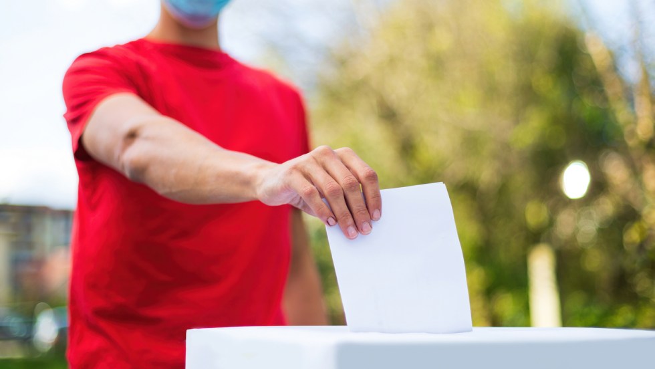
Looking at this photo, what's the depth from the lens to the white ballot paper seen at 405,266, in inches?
50.0 in or so.
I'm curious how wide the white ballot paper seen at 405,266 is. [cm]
Around 14.5 cm across.
